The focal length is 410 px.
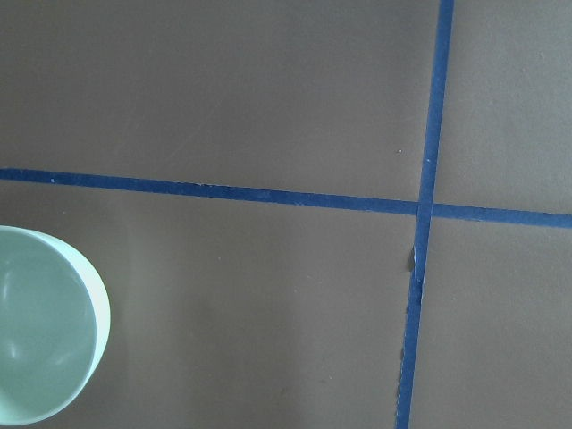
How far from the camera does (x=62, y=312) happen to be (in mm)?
316

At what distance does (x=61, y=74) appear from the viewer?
31.9 cm

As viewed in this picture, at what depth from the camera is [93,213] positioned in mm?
323

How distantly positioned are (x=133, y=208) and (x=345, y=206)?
0.534ft

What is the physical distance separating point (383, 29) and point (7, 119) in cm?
29.7

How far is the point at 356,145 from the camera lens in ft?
1.00

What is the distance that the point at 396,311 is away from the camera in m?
0.31

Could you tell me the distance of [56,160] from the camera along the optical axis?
0.32m

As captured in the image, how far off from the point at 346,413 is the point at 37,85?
34.8 centimetres

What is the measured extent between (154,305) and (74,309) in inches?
2.32

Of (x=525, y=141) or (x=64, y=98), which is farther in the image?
(x=64, y=98)

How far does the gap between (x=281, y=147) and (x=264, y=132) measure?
1.7 centimetres

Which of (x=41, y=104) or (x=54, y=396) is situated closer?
(x=54, y=396)

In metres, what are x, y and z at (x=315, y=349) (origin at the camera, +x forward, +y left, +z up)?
(0.315, -0.022, -0.104)

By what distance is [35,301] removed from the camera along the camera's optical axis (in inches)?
12.49

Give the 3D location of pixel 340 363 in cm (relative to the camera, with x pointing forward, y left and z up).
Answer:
(31.4, -4.1, -11.4)

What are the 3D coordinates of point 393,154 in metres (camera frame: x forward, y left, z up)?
(0.304, -0.078, 0.043)

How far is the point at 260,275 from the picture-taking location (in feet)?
1.03

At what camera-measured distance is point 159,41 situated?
312 millimetres

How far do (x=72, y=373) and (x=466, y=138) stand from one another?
33.1 centimetres
